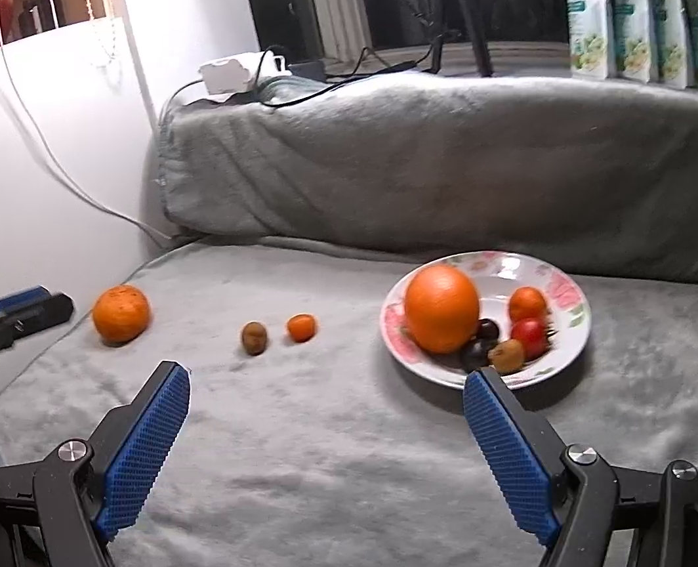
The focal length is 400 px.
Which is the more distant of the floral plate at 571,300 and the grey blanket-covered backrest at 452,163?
the grey blanket-covered backrest
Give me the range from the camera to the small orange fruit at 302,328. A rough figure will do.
approx. 374 mm
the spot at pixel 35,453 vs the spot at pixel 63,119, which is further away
the spot at pixel 63,119
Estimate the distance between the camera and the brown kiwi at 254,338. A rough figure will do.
approx. 366 mm
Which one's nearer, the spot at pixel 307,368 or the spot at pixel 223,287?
the spot at pixel 307,368
